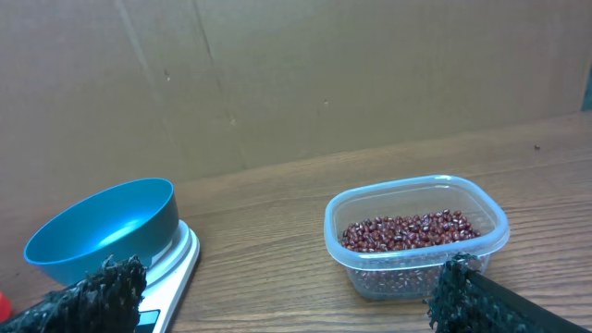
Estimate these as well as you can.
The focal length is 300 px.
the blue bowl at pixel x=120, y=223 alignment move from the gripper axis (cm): 25.2 left / 18.6 down
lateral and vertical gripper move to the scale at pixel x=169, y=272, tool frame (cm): 14.9 left / 19.4 down
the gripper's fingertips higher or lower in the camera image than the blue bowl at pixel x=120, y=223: lower
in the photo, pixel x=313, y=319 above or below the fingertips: below
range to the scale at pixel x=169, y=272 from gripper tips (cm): 31.6
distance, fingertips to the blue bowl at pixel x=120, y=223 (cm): 42.4
